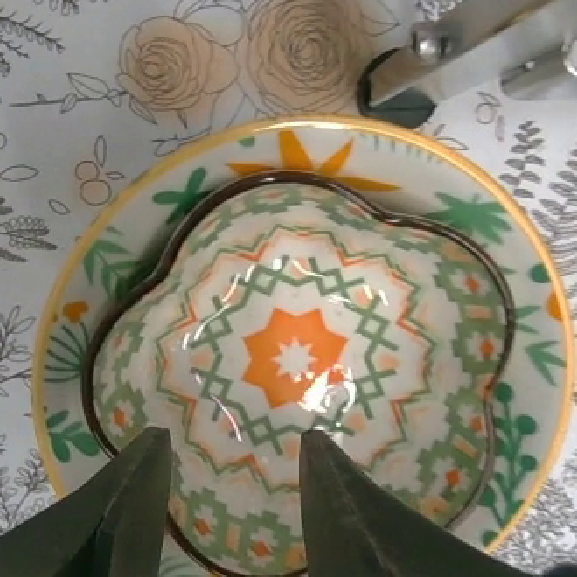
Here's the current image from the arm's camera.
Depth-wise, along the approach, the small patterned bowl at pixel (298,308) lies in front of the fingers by 4.8 cm.
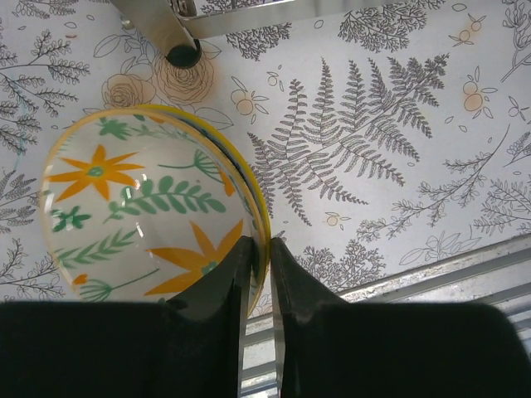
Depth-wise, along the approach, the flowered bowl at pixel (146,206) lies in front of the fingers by 3.9 cm.
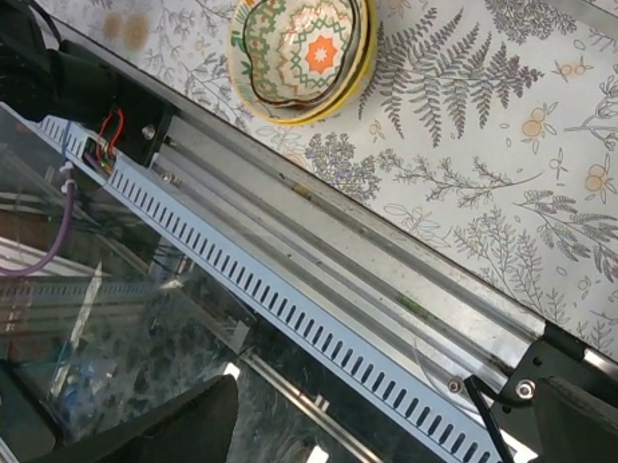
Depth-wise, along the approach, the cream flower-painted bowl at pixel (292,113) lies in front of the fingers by 26.6 cm.
